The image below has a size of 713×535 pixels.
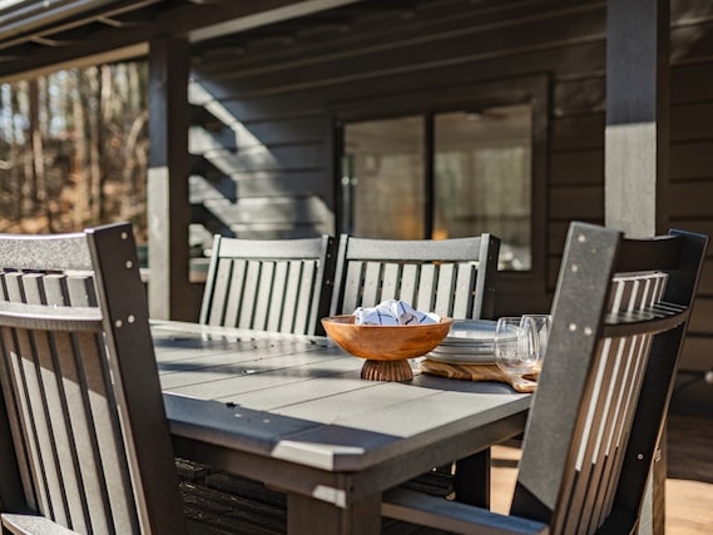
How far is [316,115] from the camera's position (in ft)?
17.9

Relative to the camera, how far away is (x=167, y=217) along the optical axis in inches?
154

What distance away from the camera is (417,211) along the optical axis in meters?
5.82

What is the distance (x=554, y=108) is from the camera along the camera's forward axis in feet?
14.6

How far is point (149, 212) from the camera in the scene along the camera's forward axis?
4003mm

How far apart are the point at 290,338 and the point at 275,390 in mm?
793

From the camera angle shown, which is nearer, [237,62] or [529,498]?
[529,498]

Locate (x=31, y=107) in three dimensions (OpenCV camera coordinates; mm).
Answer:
(-4668, -2307, 10685)

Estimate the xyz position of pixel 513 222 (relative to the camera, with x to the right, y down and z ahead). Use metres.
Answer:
(1.44, -0.41, 6.92)

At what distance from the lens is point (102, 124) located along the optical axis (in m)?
11.2

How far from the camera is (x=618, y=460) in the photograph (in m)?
1.37

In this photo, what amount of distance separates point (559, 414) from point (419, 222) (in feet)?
15.5

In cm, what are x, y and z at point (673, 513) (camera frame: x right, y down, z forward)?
(107, 83, 255)

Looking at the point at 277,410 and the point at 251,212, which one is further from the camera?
the point at 251,212

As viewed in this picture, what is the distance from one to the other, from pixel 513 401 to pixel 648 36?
1.50m

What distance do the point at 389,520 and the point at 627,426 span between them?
1.68 ft

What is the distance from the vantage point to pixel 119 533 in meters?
1.17

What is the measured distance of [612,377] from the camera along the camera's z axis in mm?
1141

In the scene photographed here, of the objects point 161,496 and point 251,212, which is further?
point 251,212

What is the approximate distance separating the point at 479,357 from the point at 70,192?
35.2 ft

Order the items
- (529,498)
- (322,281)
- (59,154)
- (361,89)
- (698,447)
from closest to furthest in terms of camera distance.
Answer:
(529,498) → (322,281) → (698,447) → (361,89) → (59,154)

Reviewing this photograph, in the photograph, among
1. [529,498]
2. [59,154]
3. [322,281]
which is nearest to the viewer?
[529,498]

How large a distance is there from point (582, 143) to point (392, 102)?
4.34ft
